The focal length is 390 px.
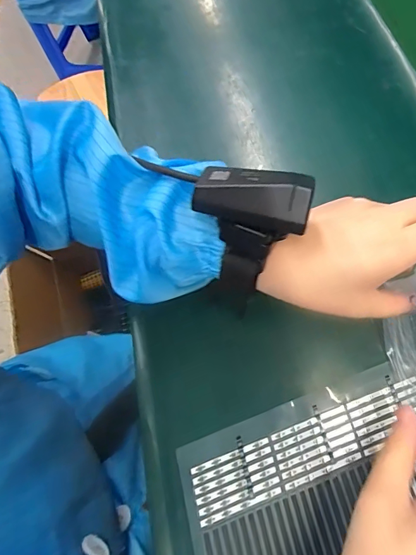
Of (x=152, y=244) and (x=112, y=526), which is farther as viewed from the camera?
(x=112, y=526)

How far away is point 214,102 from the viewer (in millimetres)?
441

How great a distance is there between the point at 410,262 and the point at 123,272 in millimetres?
187

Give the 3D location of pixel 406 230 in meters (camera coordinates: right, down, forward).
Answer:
(0.127, -0.031, 0.231)

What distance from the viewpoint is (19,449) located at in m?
0.30

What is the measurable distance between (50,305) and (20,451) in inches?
35.65

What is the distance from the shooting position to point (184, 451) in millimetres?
347

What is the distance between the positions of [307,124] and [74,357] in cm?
37.4

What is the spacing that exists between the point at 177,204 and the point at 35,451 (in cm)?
18.2

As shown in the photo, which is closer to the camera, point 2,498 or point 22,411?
point 2,498

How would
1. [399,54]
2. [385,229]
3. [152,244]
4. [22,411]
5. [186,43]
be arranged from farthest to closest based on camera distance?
[186,43] → [399,54] → [22,411] → [152,244] → [385,229]

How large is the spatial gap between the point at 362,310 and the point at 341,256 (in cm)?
5.0

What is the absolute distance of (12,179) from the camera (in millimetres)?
272

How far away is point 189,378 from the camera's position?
0.38 meters

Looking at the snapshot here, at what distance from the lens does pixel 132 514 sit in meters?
0.43

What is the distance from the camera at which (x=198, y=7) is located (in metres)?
0.49

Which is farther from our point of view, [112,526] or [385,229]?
[112,526]

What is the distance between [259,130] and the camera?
0.42 meters

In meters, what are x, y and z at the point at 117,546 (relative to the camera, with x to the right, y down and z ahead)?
(-0.054, 0.178, 0.350)

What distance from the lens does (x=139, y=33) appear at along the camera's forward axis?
1.629 ft

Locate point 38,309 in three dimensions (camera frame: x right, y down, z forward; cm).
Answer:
(-40.2, 4.8, 116.1)

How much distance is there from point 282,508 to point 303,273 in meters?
0.18

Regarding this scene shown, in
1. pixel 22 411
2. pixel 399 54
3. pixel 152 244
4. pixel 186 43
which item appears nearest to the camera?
pixel 152 244
